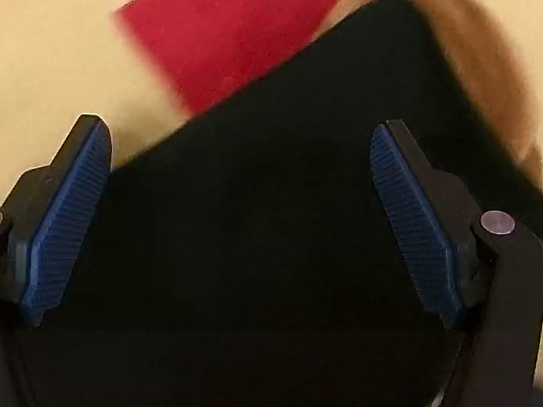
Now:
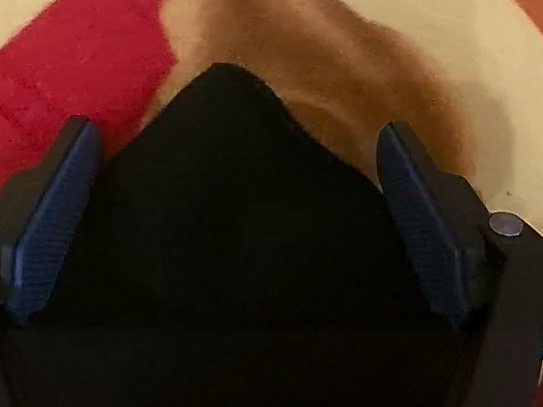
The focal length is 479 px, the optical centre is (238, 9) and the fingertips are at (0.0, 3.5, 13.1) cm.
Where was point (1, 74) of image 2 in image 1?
out of view
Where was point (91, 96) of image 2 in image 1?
[277, 9]
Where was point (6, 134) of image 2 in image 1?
[204, 26]
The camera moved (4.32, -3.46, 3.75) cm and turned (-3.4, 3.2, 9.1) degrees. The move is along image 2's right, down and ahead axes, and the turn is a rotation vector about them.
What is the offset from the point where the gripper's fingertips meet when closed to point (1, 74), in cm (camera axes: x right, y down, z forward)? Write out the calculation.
Same point in image 1: out of view, so can't triangulate
Depth ≈ 12.0 cm
Right of the camera ≈ -6.6 cm
Down from the camera ≈ 1.8 cm
Offset = (right, down, depth) − fingertips = (-6.6, 1.8, 12.0) − (0.0, 3.5, 13.1) = (-6.6, -1.7, -1.1) cm
Is that point where the fingertips would close? no
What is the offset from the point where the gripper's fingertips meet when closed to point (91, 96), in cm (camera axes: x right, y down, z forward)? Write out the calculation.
Same point in image 1: (277, 9)
Lens distortion: small
With the camera's turn undone = (277, 9) rotated by (3.4, -3.2, -9.1) degrees = (248, -23)
Disparity in x = 248 − 91 = 157 px
Pixels from centre = 248 − 238 = 10 px
Depth = (focal length × move right − pixels from centre × move ahead) ÷ disparity = (479 × 4.32 − 10 × 3.75) ÷ 157 = (2069.28 − 37.5) ÷ 157 = 2031.78 ÷ 157 = 12.9 cm
Right of the camera ≈ -4.2 cm
Down from the camera ≈ 2.4 cm
Offset = (right, down, depth) − fingertips = (-4.2, 2.4, 12.9) − (0.0, 3.5, 13.1) = (-4.2, -1.1, -0.2) cm
Is that point where the fingertips would close? maybe
